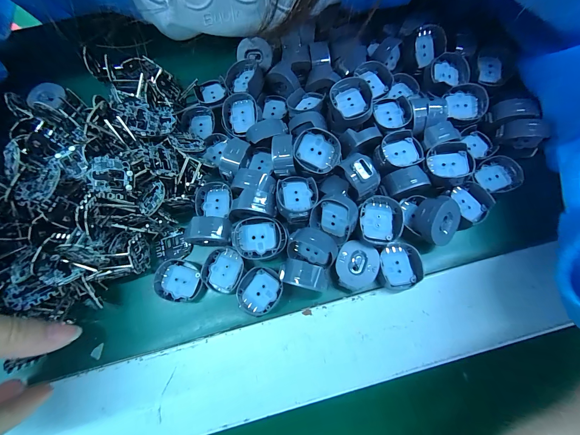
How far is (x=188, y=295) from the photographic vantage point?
0.500 feet

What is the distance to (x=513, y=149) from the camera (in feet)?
0.587

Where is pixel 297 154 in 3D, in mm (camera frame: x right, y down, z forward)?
(5, -39, 152)

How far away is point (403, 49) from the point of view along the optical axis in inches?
7.29

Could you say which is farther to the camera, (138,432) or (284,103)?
(284,103)

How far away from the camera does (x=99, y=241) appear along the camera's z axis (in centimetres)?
14.6

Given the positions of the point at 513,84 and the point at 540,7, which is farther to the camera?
the point at 513,84

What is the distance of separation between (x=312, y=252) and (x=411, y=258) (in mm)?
62

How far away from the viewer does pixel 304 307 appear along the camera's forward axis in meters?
0.155

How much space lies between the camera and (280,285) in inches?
5.99

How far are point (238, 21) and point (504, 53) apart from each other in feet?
0.641

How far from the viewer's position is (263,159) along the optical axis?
0.565ft

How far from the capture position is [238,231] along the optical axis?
150mm

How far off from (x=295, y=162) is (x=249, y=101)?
2.33 inches

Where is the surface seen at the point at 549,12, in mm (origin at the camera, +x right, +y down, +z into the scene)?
(150, -118, 143)

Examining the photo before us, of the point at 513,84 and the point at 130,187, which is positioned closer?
the point at 130,187

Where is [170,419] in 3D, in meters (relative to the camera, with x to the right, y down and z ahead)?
(-0.068, 0.115, 0.141)

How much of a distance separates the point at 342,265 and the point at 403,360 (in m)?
0.066

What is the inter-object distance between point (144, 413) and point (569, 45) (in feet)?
1.074

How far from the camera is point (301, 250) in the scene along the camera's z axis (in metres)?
0.153

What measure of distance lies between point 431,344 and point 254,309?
10.8 centimetres
